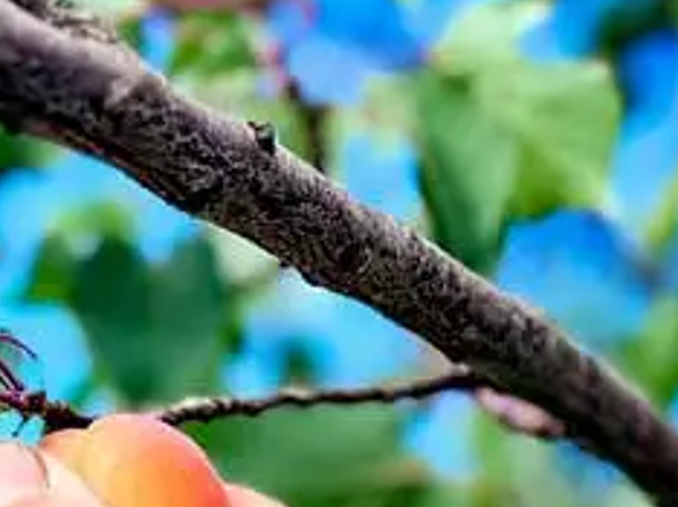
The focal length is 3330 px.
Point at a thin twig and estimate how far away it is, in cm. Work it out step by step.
Location: (343, 398)
Endpoints: (160, 409), (551, 418)
Apparent size = √((551 − 160)² + (418 − 409)²) = 391 px
Actual size ≈ 6.8 cm
Distance = focal length × actual size / apparent size = 3330 × 6.8 / 391 = 57.9 cm
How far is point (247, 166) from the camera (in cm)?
48.9
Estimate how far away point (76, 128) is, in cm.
46.7
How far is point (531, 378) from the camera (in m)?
0.587
